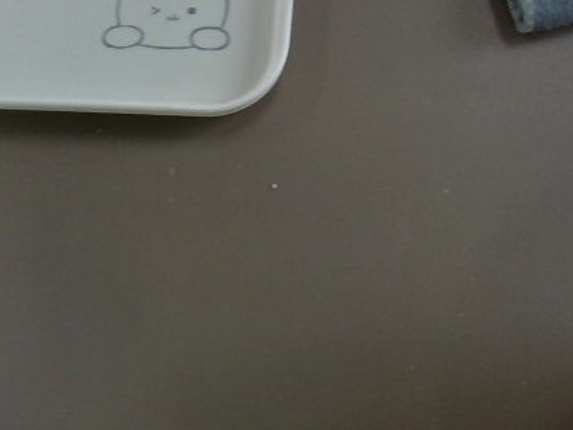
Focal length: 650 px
> Depth reading at point x=3, y=217? A rough figure will do.
Around 12 inches.
> Checking: how far is point x=139, y=86 from my camera right now? A rough figure will do.
Around 12 inches.
> Say the depth of point x=224, y=396. A rough figure will do.
Close to 11 inches.
> Let me know the depth of point x=261, y=21. A rough figure will do.
It's roughly 12 inches from the lens.
> Find the depth of point x=351, y=23. A rough figure will do.
Around 12 inches.
> Is point x=285, y=99 less than 6 inches out from the lens? (yes/no)
no
> In this picture, how far from the camera is point x=410, y=76? A rough figure will do.
Looks like 12 inches.
